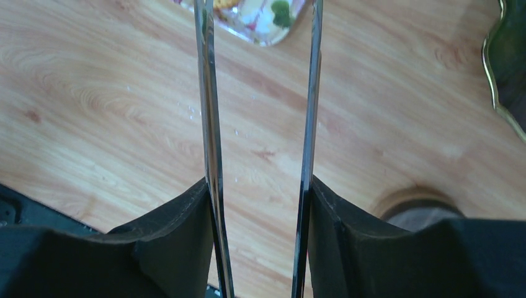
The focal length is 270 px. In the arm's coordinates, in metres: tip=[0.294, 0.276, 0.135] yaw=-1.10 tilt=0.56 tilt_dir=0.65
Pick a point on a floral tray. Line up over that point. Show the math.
Floral tray: at (258, 20)
Spot straight below the gripper: (269, 126)
Offset right in the picture ~ -0.009 m
Offset up in the picture ~ 0.095 m
Picture right, in the arm's axes = (cos(yaw), sin(yaw)) = (cos(-1.10), sin(-1.10)) = (0.454, -0.891)
Picture up, in the arm's axes = (-sin(yaw), cos(yaw)) = (0.891, 0.454)
Move = offset right * picture right + offset up * picture up = -0.009 * (0.454, -0.891) + 0.095 * (0.891, 0.454) = (0.081, 0.051) m
New position = tip + move = (0.294, 0.276) + (0.081, 0.051) = (0.375, 0.327) m
Length of the move = sqrt(0.081**2 + 0.051**2) = 0.096 m
Lined up before the move (within 0.02 m)? 0.096 >= 0.02, so no
